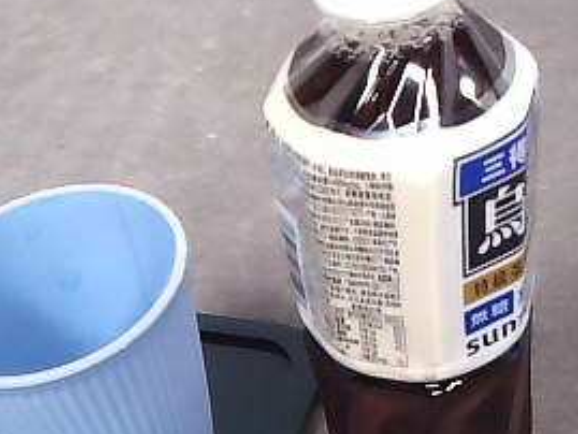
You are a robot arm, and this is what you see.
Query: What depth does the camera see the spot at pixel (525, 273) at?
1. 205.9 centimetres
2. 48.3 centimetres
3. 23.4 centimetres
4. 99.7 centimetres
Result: 3. 23.4 centimetres
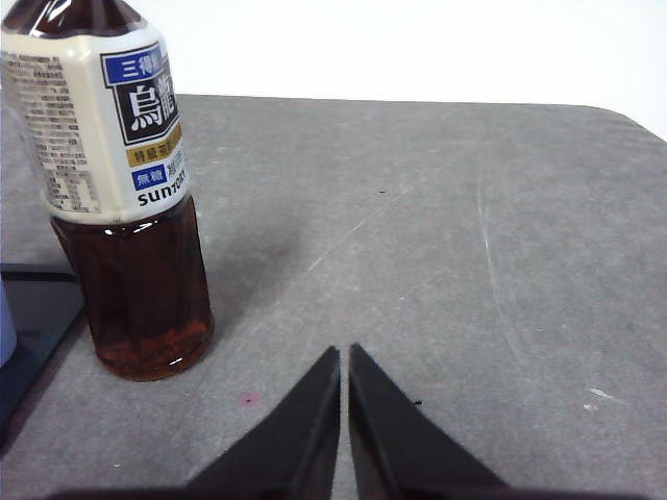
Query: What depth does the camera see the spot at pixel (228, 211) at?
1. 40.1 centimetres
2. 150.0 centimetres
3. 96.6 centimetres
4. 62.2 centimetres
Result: 1. 40.1 centimetres
